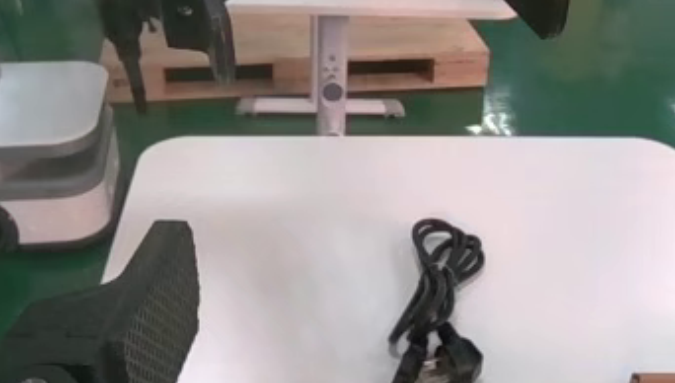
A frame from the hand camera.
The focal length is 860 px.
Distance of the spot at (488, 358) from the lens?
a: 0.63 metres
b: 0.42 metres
a: 0.63 metres
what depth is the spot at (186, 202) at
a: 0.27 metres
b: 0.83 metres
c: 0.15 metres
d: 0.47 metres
b: 0.83 metres
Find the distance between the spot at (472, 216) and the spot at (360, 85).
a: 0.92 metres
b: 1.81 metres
b: 1.81 metres
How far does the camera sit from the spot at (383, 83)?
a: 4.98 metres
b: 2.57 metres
b: 2.57 metres
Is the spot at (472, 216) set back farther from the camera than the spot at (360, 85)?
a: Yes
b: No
b: No
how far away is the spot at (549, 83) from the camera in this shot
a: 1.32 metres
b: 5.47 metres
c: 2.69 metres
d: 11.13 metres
c: 2.69 metres
